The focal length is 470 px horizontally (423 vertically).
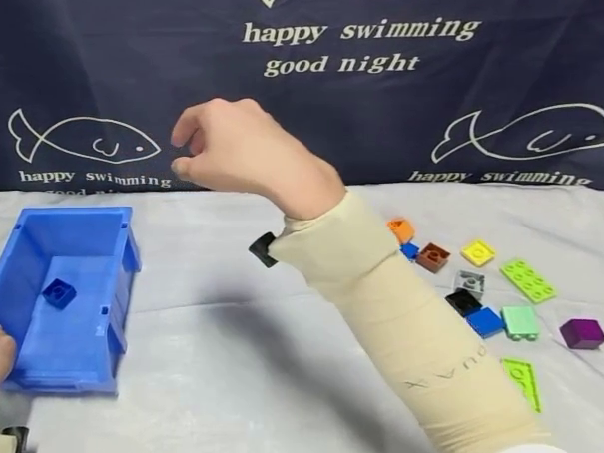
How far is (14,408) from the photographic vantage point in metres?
0.503

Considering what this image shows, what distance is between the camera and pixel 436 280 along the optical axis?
69.8 centimetres

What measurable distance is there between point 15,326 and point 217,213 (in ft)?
1.066

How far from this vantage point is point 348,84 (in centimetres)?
60.8

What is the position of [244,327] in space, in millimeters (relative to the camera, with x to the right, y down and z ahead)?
(-76, 144, 611)

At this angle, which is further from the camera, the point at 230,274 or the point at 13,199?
the point at 13,199

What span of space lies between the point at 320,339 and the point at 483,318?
0.205 meters

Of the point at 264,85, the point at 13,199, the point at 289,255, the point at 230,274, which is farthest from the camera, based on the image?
the point at 13,199

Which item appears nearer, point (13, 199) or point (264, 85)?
point (264, 85)

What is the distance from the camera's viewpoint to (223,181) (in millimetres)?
347

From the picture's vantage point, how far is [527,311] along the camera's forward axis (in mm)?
669

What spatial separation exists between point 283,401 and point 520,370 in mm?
275

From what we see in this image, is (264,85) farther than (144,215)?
No

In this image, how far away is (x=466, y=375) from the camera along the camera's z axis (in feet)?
1.185

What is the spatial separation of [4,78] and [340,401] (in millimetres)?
622

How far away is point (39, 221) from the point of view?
1.927 feet

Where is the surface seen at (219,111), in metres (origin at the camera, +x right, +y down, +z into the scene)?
(-0.064, -0.100, 0.357)

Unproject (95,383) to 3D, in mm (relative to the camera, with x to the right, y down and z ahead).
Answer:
(-226, 193, 491)

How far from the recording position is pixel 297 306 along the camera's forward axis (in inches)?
24.74

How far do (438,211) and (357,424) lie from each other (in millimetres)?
363

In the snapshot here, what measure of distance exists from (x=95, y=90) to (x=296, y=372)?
1.525 ft

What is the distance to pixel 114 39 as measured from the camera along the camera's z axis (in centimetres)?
49.7

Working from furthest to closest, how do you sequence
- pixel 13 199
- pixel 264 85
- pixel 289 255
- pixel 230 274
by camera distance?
pixel 13 199, pixel 230 274, pixel 264 85, pixel 289 255
